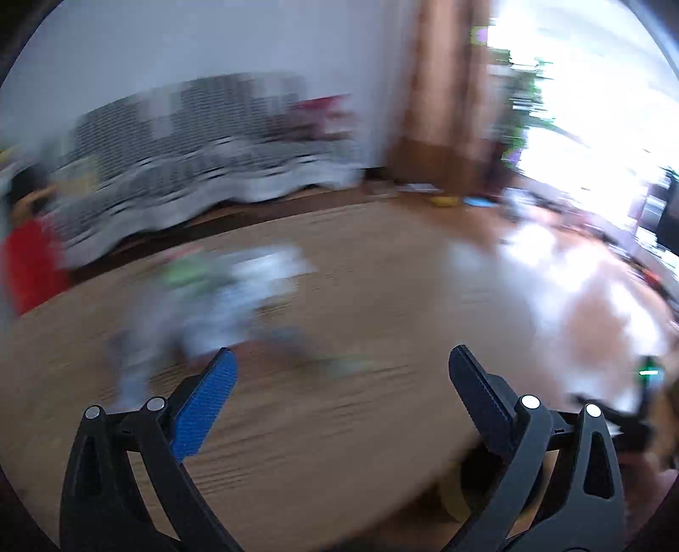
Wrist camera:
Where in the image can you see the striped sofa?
[191, 139]
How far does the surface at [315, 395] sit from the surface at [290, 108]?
160.8 centimetres.
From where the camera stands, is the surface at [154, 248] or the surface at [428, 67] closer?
The surface at [154, 248].
